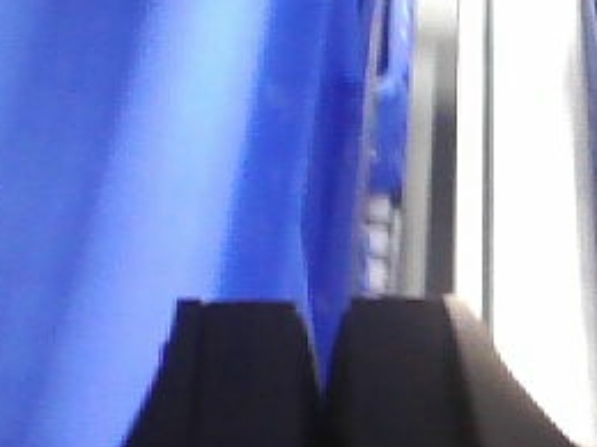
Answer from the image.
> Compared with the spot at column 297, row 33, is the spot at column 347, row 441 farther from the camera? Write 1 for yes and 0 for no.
0
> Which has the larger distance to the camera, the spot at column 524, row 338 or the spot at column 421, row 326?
spot at column 524, row 338
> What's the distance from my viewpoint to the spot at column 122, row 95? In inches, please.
17.4
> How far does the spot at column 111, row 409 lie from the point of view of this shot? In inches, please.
14.4
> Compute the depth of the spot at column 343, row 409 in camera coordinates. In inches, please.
4.0
